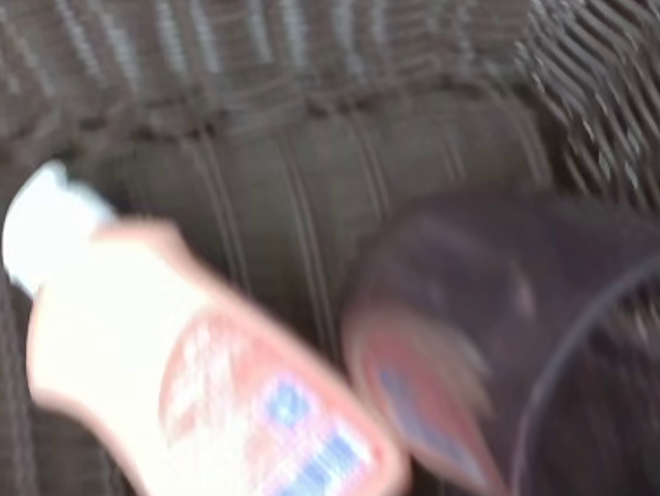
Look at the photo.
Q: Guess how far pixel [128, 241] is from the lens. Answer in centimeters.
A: 24.2 cm
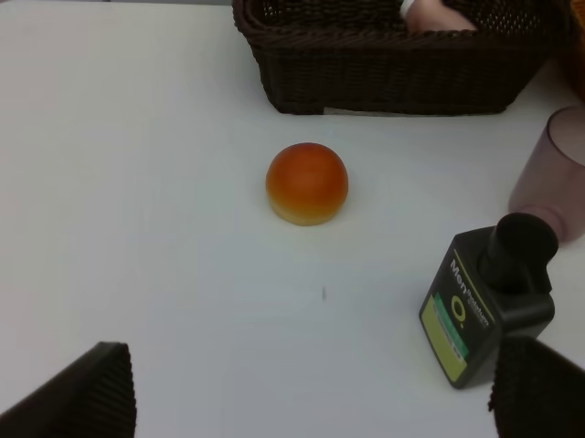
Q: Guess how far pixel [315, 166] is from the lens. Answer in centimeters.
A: 42.3 cm
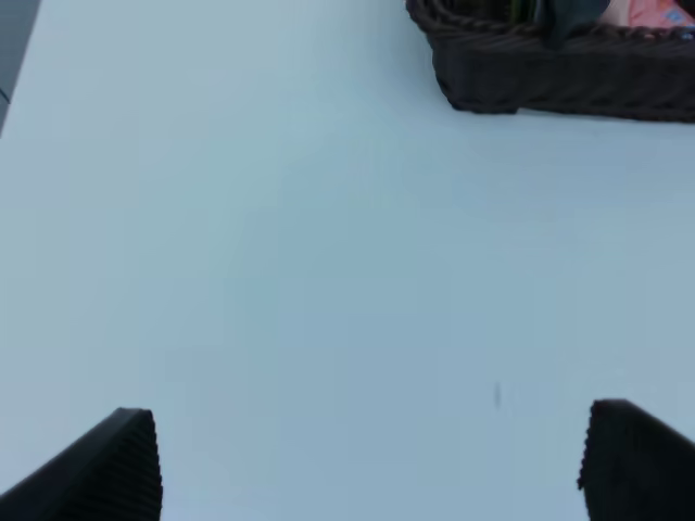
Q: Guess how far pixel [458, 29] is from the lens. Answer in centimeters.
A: 34.0 cm
